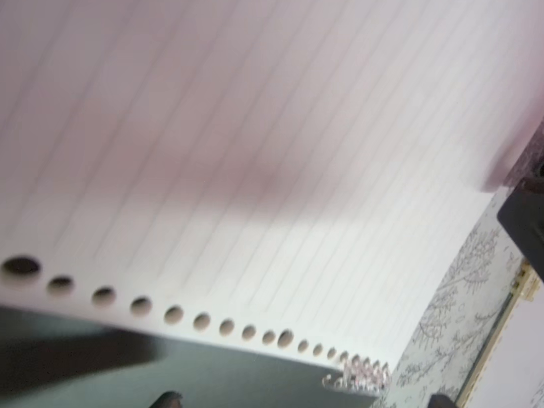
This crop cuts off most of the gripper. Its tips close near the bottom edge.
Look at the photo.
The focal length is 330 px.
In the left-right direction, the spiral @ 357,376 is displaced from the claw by 2.4 cm to the right.
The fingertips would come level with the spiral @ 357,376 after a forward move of 5.7 cm.
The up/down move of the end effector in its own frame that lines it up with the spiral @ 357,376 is 5.9 cm down.
